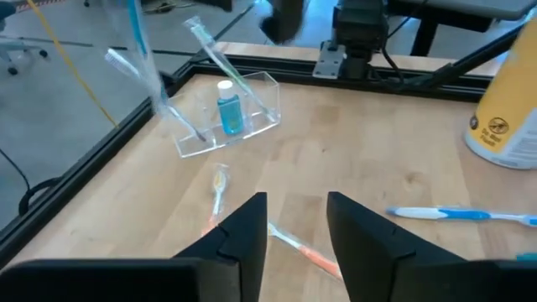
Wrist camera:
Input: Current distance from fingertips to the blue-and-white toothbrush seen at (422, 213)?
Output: The gap is 290mm.
